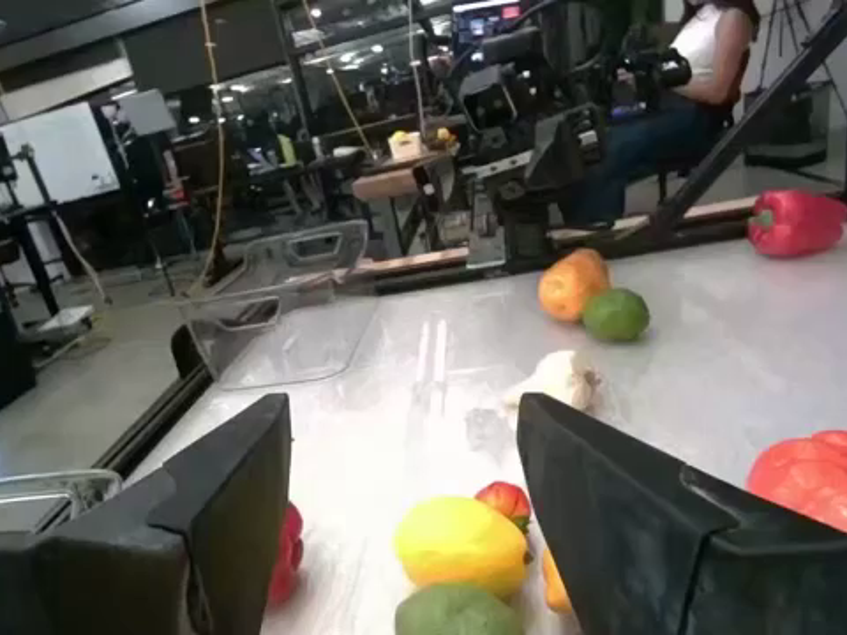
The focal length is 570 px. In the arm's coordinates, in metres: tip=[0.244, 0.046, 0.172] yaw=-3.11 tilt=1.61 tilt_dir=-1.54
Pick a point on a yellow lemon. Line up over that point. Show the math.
Yellow lemon: at (461, 544)
Where the gripper would land: below the picture
Gap right in the picture ≈ 0.011 m
Gap up in the picture ≈ 0.127 m
Picture right, in the arm's axes = (cos(yaw), sin(yaw)) = (cos(-3.11), sin(-3.11)) = (-1.000, -0.032)
Picture up, in the arm's axes = (-sin(yaw), cos(yaw)) = (0.032, -1.000)
Move = gap right × picture right + gap up × picture up = 0.011 × (-1.000, -0.032) + 0.127 × (0.032, -1.000) = (-0.007, -0.127) m
New position = tip + move = (0.244, 0.046) + (-0.007, -0.127) = (0.237, -0.081) m
Length of the move = √((-0.007)² + (-0.127)²) = 0.127 m
Lined up before the move (within 0.02 m)? 0.127 ≥ 0.02, so no
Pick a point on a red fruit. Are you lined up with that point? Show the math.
Red fruit: at (512, 494)
Where the gripper would land: below the picture
Gap right in the picture ≈ 0.047 m
Gap up in the picture ≈ 0.180 m
Picture right, in the arm's axes = (cos(yaw), sin(yaw)) = (cos(-3.11), sin(-3.11)) = (-1.000, -0.032)
Picture up, in the arm's axes = (-sin(yaw), cos(yaw)) = (0.032, -1.000)
Move = gap right × picture right + gap up × picture up = 0.047 × (-1.000, -0.032) + 0.180 × (0.032, -1.000) = (-0.041, -0.182) m
New position = tip + move = (0.244, 0.046) + (-0.041, -0.182) = (0.203, -0.136) m
Length of the move = √((-0.041)² + (-0.182)²) = 0.187 m
Lined up (within 0.02 m)? 0.187 ≥ 0.02, so no
